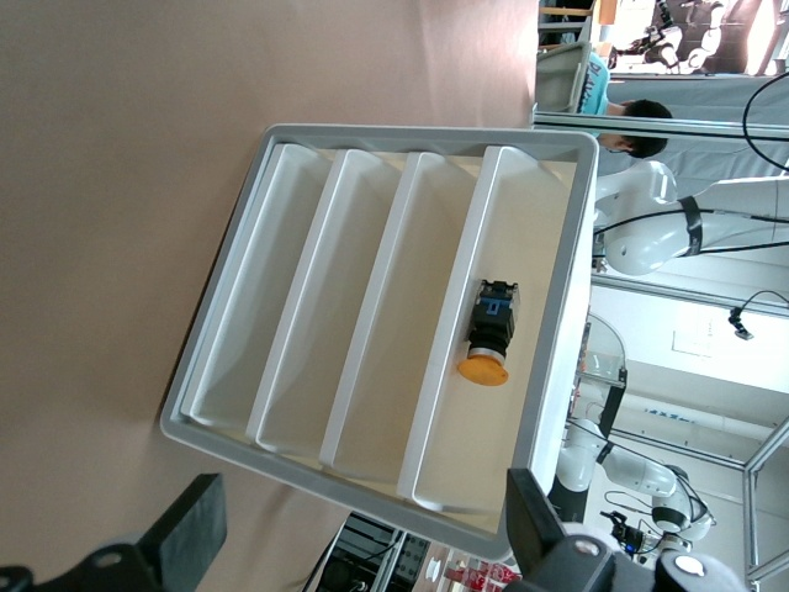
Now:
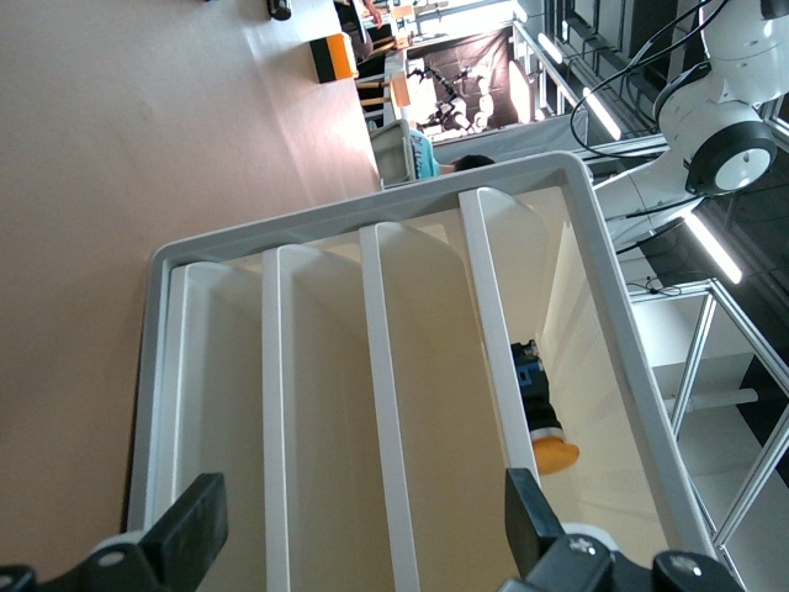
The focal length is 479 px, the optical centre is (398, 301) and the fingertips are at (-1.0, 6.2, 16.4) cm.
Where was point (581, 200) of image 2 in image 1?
[580, 181]
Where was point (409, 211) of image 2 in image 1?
[452, 149]
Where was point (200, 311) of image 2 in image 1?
[289, 179]
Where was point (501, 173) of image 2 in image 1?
[531, 138]
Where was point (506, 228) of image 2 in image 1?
[522, 186]
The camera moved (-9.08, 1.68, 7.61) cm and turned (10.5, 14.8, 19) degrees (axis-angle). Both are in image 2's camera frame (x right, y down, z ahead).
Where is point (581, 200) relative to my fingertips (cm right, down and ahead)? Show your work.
Same point in image 1: (580, 181)
Lens distortion: small
Corrected for the turn = (580, 181) rotated by (-10.5, -14.8, -19) degrees = (416, 245)
Parallax in x = 416 - 581 = -165 px
Pixels from centre = 416 - 398 = 18 px
Depth = (focal length * move right - pixels from centre * move ahead) / parallax = (479 * (-9.08) - 18 * 7.61) / (-165) = (-4349.32 - 136.98) / (-165) = -4486.3 / (-165) = 27.2 cm
Right of the camera = (x - centre x) * depth / focal length = (581 - 398) * 27.2 / 479 = 10.4 cm
Down from the camera = (y - centre y) * depth / focal length = (200 - 301) * 27.2 / 479 = -5.7 cm
Offset = (right, down, depth) - fingertips = (10.4, -5.7, 27.2) - (-1.0, 6.2, 16.4) = (11.4, -11.9, 10.8) cm
If I closed now, would that point be between the fingertips? no
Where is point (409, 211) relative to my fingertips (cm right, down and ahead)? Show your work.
Same point in image 1: (452, 149)
Lens distortion: small
Corrected for the turn = (452, 149) rotated by (-10.5, -14.8, -19) degrees = (293, 250)
Parallax in x = 293 - 409 = -116 px
Pixels from centre = 293 - 398 = -105 px
Depth = (focal length * move right - pixels from centre * move ahead) / parallax = (479 * (-9.08) - (-105) * 7.61) / (-116) = (-4349.32 - (-799.05)) / (-116) = -3550.27 / (-116) = 30.6 cm
Right of the camera = (x - centre x) * depth / focal length = (409 - 398) * 30.6 / 479 = 0.7 cm
Down from the camera = (y - centre y) * depth / focal length = (211 - 301) * 30.6 / 479 = -5.7 cm
Offset = (right, down, depth) - fingertips = (0.7, -5.7, 30.6) - (-1.0, 6.2, 16.4) = (1.7, -11.9, 14.2) cm
If I closed now, would that point be between the fingertips? no
